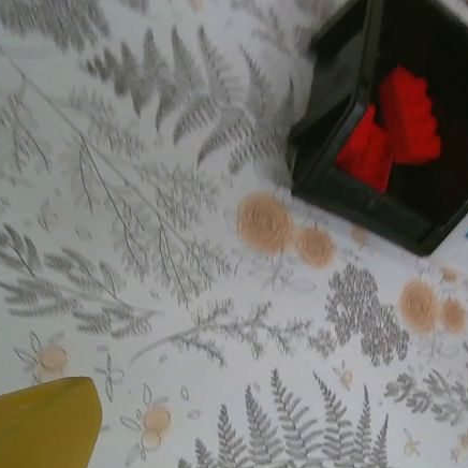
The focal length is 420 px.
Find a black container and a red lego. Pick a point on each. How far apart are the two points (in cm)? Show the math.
Black container: pixel (393, 25), depth ≈ 31.8 cm
Red lego: pixel (405, 100), depth ≈ 31.2 cm
Gap in the image plane ≈ 6.0 cm
Depth gap = 31.8 - 31.2 = 0.6 cm
Total distance = √(gap in the image plane² + depth gap²) = √(6.0² + 0.6²) = 6.0 cm
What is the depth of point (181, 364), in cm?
22.3
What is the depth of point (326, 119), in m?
0.251
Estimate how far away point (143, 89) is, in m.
0.248
